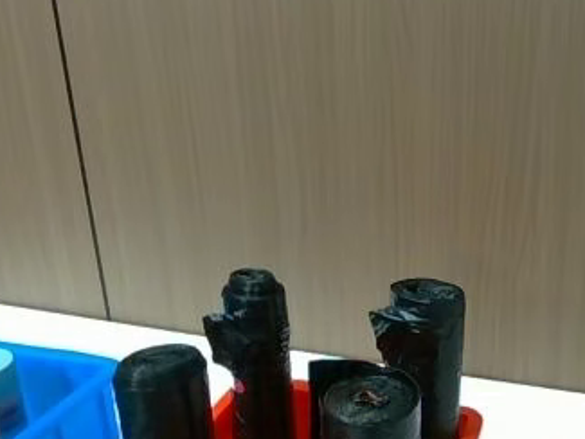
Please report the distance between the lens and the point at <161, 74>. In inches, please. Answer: 26.9
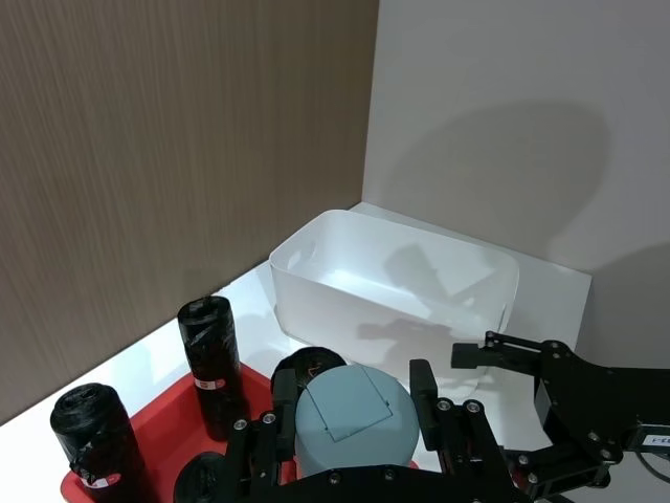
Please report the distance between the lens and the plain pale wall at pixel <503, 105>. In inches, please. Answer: 28.0
